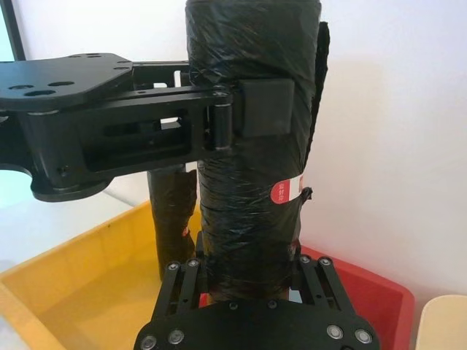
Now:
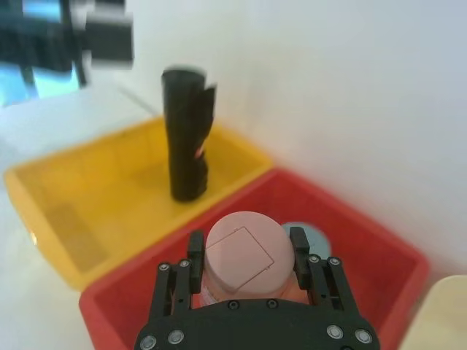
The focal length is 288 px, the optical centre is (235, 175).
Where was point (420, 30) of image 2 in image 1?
[328, 135]
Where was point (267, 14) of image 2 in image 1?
hidden
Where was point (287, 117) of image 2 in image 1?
hidden
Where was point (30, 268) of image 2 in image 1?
out of view
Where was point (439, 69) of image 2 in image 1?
[349, 158]
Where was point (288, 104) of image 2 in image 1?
hidden
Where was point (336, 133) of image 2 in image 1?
hidden
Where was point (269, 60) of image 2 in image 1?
hidden
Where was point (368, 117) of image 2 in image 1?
[313, 198]
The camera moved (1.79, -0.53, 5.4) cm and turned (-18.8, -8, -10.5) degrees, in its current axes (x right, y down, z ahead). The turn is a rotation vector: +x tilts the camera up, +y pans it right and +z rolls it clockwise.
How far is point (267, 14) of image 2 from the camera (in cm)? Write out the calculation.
In image 1: hidden, so can't triangulate
Depth by eye ≈ 31.8 cm
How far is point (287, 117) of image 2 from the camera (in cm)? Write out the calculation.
In image 1: hidden, so can't triangulate
Depth by eye ≈ 35.8 cm
